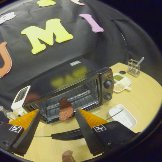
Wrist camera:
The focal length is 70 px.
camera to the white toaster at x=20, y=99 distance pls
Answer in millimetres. The white toaster at x=20, y=99 sits about 250 millimetres away.
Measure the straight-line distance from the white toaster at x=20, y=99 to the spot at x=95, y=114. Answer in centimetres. It comes to 36.9 centimetres.
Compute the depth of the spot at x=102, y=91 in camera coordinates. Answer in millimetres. It's 261 millimetres away.
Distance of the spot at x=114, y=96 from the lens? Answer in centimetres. 36.8 centimetres.
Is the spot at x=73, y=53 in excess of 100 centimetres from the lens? no
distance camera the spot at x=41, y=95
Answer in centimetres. Approximately 19.7 centimetres.
